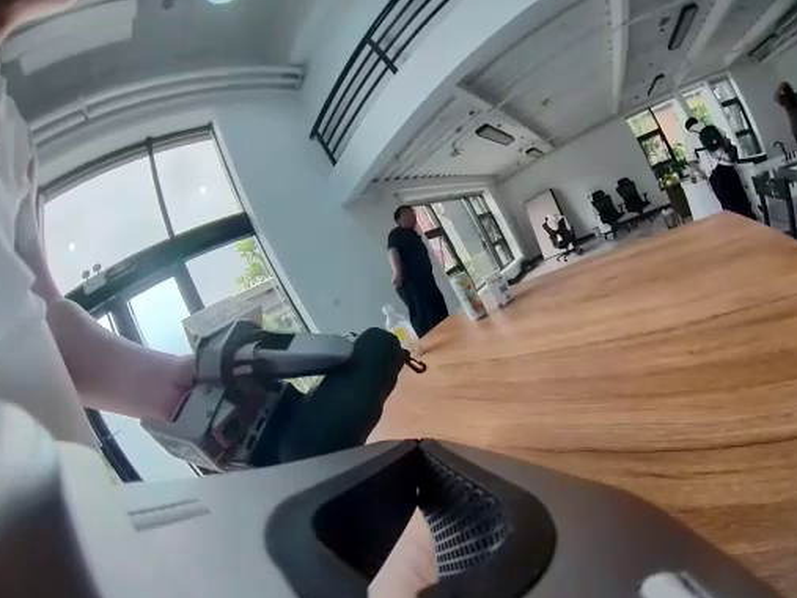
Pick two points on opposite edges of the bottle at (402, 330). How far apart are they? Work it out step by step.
True span ≈ 14.8 cm
Endpoints: (381, 310), (418, 346)
Span in pixels = √((418 − 381)² + (346 − 310)²) = 52 px
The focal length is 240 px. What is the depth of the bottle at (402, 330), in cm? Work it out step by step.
Depth = focal length × true span / span in pixels = 240 × 14.8 / 52 = 68.3 cm
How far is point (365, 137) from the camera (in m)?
2.116
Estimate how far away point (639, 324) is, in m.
0.247
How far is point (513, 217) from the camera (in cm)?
533.2
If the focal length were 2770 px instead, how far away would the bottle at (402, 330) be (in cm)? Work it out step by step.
Depth = focal length × true span / span in pixels = 2770 × 14.8 / 52 = 788.4 cm
